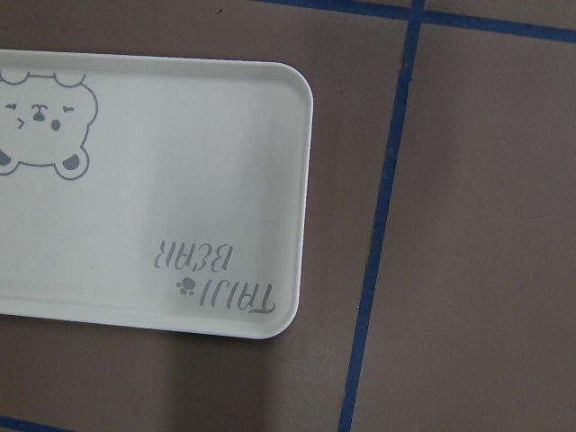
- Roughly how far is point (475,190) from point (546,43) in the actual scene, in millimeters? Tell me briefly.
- The distance separating point (475,190) and point (546,43) is roughly 128 millimeters.
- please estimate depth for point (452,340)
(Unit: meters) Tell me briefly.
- In camera coordinates, point (452,340) has a depth of 0.339 meters.
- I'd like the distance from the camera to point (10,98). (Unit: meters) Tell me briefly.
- From where the picture was taken, point (10,98) is about 0.357 meters away.
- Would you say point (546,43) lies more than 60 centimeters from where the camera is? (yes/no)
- no
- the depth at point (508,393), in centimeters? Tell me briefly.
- Point (508,393) has a depth from the camera of 33.6 centimeters.
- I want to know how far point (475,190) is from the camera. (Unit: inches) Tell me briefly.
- Measured from the camera, point (475,190) is 13.2 inches away.
